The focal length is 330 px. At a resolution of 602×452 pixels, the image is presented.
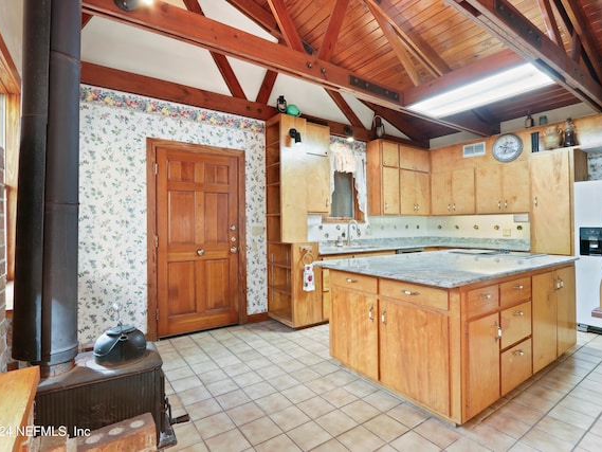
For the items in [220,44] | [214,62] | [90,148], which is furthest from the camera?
[214,62]

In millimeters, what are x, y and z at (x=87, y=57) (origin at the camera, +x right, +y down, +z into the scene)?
(-2073, -1636, 3298)

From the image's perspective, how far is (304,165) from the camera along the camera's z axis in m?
4.21

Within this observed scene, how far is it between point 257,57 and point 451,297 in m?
2.35

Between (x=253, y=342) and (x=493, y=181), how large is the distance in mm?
4110

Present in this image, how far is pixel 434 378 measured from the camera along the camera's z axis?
6.59ft

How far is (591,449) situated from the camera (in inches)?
67.8

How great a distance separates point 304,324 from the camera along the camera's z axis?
3973 millimetres

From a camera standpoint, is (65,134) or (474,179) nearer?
(65,134)

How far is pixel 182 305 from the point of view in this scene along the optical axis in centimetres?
377

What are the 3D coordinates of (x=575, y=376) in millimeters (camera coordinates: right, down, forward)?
(2167, 1187, 2540)

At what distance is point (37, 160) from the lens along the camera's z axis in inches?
57.5

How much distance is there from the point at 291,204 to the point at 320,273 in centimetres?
93

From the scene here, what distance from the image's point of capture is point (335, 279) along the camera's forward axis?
2769mm

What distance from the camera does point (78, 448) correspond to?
4.09 ft

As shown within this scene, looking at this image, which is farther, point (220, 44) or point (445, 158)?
point (445, 158)

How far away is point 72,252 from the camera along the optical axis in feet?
5.01

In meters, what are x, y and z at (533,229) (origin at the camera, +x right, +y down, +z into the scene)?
(3.05, 0.04, 4.22)

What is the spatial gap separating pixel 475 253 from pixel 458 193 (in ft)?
7.57

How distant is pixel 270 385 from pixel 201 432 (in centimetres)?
66

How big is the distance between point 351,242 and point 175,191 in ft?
8.81

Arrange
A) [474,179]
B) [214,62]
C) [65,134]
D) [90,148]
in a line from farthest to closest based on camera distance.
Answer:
[474,179], [214,62], [90,148], [65,134]

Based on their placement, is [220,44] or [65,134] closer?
[65,134]
